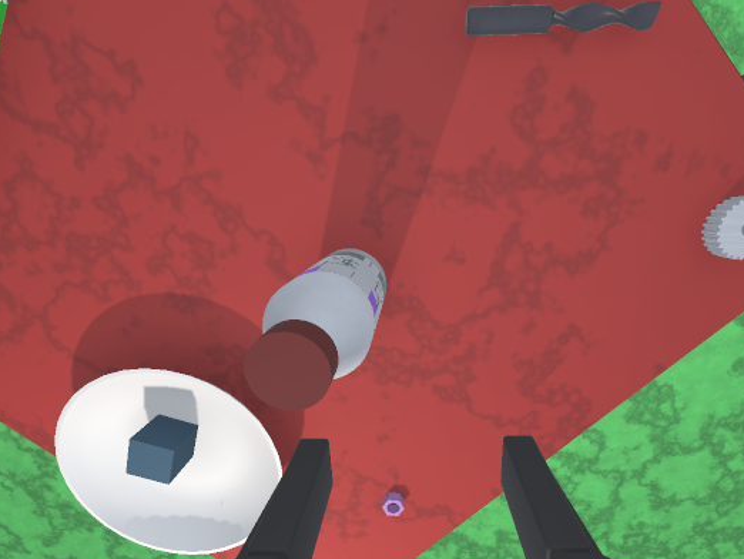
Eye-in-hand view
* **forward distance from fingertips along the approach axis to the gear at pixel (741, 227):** 15.0 centimeters
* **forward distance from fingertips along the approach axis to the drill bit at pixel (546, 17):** 14.8 centimeters
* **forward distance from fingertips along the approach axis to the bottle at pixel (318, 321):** 4.8 centimeters
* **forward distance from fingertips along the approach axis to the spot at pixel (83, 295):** 16.7 centimeters
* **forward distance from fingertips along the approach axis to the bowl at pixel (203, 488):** 16.7 centimeters
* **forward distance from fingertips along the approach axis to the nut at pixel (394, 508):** 16.7 centimeters
